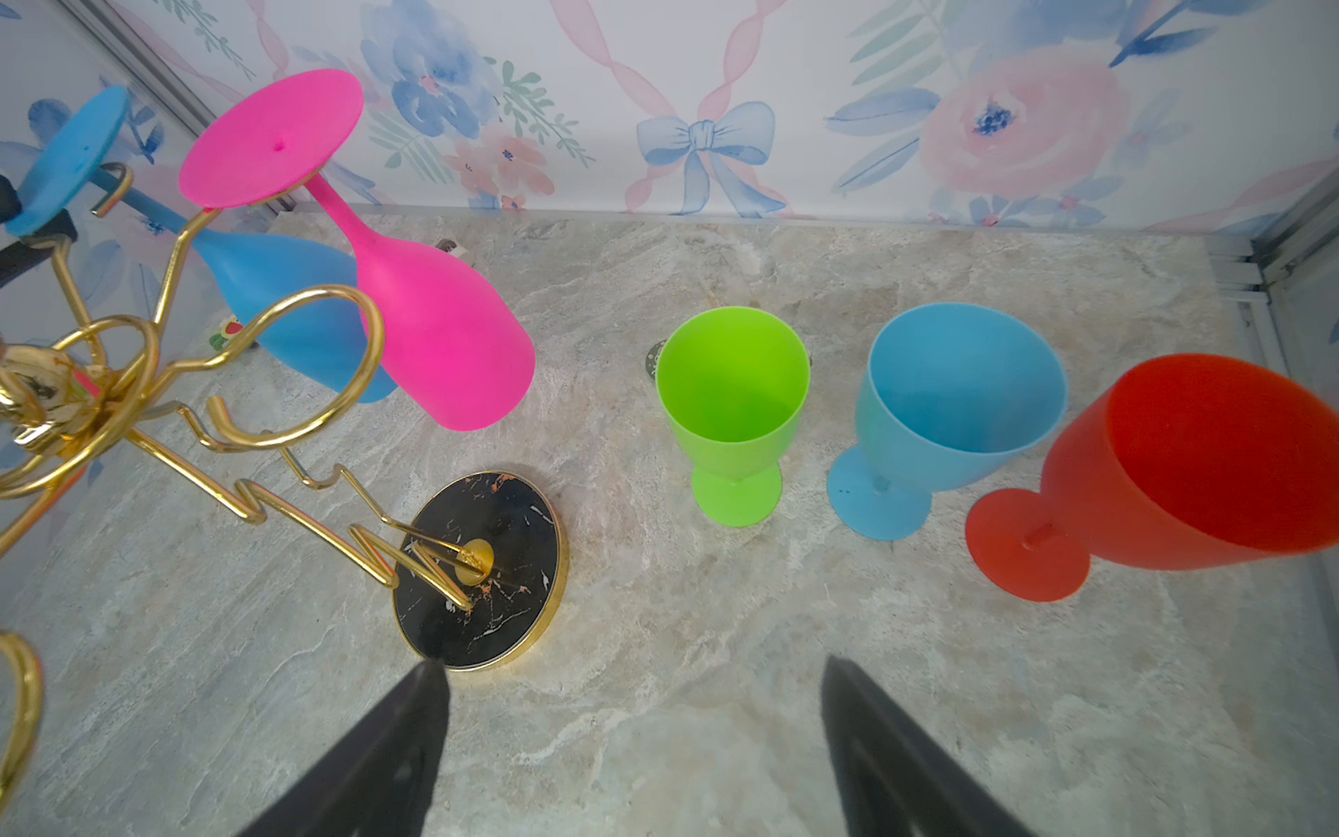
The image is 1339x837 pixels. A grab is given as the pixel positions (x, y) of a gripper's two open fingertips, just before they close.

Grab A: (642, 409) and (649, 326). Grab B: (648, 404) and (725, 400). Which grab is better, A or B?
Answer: B

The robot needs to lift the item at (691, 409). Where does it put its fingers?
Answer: [[651, 418], [800, 456]]

